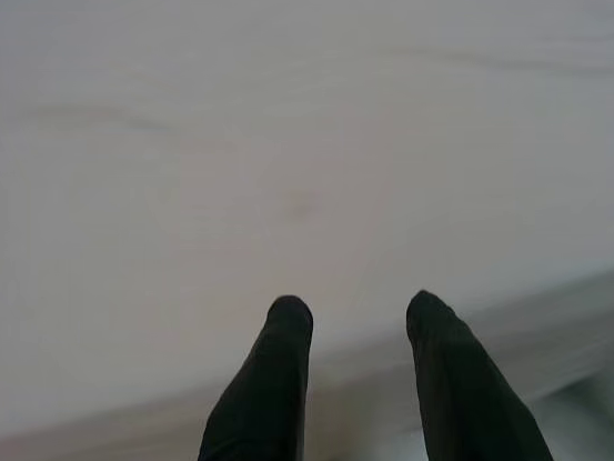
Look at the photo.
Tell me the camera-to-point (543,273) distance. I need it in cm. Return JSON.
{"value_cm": 25.3}
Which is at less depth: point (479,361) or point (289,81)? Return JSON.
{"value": "point (479,361)"}
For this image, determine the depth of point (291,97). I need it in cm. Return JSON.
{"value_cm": 32.7}
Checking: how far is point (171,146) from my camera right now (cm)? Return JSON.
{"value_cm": 30.2}
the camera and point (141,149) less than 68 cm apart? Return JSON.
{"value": true}
